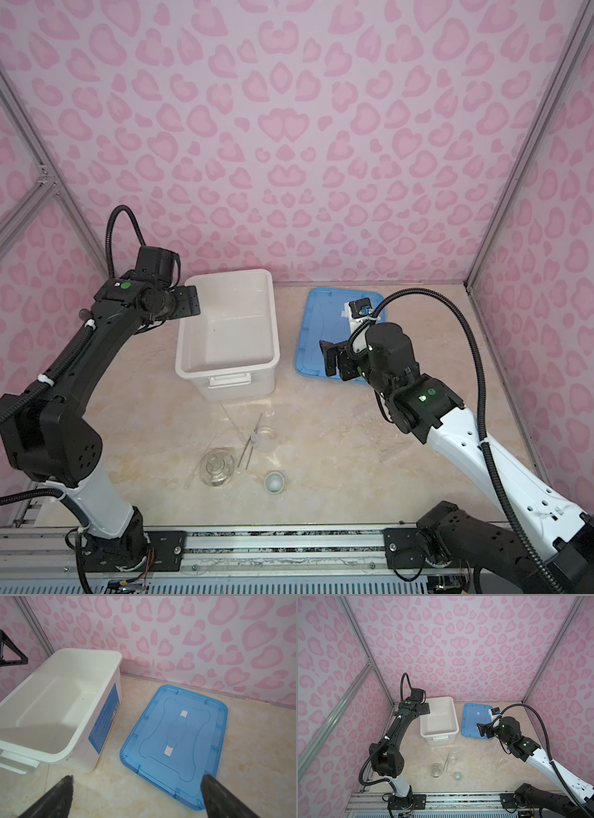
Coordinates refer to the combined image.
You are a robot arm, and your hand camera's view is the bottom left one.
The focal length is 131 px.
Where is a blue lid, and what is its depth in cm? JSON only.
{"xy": [152, 736], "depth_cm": 40.7}
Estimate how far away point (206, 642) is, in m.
0.429
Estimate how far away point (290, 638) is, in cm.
34.7
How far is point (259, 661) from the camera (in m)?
0.407
